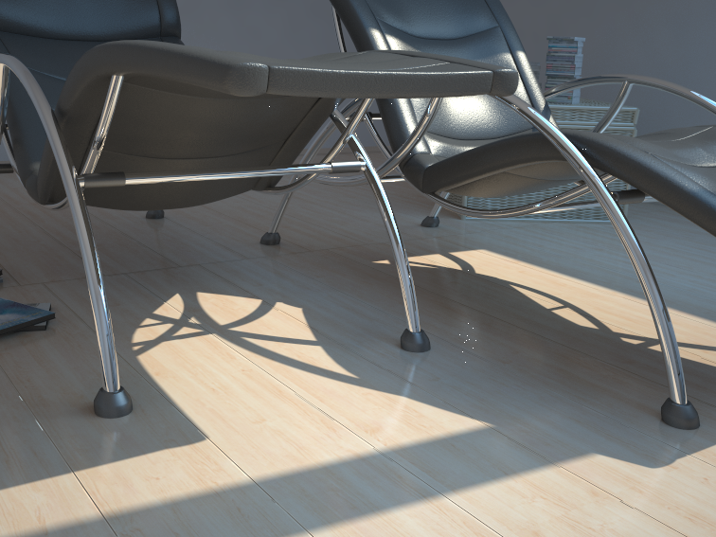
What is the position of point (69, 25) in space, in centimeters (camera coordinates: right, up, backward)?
(-97, 82, -277)

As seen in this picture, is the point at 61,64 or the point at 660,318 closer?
the point at 660,318

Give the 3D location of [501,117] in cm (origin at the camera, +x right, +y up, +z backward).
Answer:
(47, 49, -275)

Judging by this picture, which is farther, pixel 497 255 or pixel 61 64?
pixel 497 255

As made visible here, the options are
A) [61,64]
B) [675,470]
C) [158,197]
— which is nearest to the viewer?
[675,470]

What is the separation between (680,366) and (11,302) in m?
1.63

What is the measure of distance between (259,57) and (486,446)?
83 centimetres

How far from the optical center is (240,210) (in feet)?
12.0

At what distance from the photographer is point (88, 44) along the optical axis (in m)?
2.79

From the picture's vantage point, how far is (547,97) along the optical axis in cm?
290

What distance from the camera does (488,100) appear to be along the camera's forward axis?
2.76 meters

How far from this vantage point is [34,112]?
237cm

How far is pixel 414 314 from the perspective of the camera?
2072 millimetres

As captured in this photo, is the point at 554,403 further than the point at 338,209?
No

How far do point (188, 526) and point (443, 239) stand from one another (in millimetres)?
2146

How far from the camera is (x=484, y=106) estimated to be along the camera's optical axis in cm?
274

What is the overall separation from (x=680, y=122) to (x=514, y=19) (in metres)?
1.28

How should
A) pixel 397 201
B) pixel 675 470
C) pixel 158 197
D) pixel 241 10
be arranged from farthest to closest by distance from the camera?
pixel 241 10 > pixel 397 201 > pixel 158 197 > pixel 675 470

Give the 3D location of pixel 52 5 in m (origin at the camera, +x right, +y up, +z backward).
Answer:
(-1.02, 0.88, -2.75)

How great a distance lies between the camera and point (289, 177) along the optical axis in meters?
4.62

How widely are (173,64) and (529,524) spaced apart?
0.94 metres

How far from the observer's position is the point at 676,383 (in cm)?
172

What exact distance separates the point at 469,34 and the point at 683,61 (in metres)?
1.71
